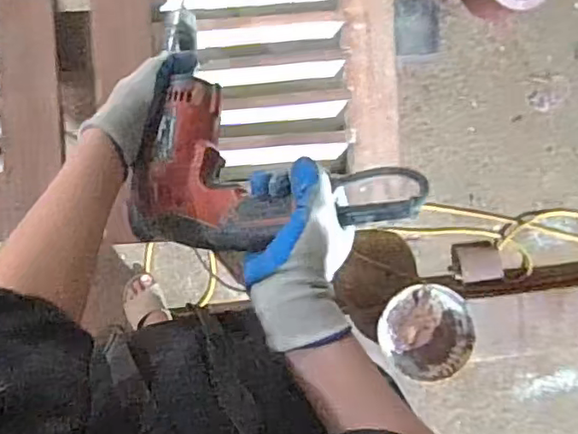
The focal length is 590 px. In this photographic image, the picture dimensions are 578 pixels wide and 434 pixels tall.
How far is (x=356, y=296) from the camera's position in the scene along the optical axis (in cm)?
146.3

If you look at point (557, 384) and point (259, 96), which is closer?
point (259, 96)

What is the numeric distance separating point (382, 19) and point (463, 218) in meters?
0.919

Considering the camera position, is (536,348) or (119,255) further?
(536,348)

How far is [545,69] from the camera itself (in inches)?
60.13

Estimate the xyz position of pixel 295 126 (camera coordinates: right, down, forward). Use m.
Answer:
(0.004, -0.100, 0.664)

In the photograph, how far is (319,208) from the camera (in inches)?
16.61

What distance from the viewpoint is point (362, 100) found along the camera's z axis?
66.3 cm

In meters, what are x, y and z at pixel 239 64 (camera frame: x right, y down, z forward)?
(-0.057, -0.168, 0.652)

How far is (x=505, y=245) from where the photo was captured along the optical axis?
1.516m

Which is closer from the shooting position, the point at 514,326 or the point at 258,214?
the point at 258,214

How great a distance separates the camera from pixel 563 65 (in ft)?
5.037

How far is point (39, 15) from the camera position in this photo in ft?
2.001

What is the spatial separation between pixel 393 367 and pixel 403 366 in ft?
0.128

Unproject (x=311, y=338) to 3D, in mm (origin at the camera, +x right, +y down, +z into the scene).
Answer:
(13, 84, 417)

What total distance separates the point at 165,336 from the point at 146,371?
4.6 cm

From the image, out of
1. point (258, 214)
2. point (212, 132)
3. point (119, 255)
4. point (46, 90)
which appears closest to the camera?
point (258, 214)

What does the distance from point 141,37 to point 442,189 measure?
1.021m

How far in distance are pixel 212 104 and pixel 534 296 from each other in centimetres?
121.9

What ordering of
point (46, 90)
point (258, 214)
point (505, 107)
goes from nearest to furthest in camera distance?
point (258, 214)
point (46, 90)
point (505, 107)

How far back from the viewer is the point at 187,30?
1.909 ft

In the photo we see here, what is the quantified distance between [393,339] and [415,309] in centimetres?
8.6

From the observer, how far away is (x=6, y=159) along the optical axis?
603 millimetres
